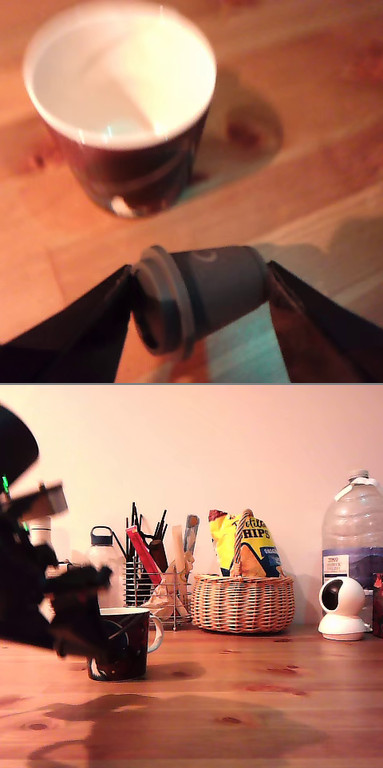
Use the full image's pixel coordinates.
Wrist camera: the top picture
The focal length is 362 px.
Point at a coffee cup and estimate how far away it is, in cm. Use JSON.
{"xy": [120, 103], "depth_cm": 22.0}
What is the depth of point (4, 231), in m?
0.20
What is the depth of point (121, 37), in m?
0.19
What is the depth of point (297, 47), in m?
0.29
